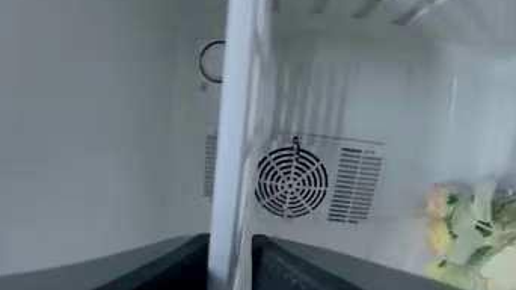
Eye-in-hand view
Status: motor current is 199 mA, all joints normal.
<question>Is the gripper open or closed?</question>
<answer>It's hard to tell, because the view between the dark fingers is blocked.</answer>
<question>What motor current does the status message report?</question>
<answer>The motor current is 199 mA.</answer>
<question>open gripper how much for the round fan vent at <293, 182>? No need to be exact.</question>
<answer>8 cm</answer>
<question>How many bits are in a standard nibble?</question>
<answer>Four bits</answer>
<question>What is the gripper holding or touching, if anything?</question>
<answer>It may be touching the long white bar, but it isn't clear whether it's holding it.</answer>
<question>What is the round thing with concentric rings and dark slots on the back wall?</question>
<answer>A fan vent cover</answer>
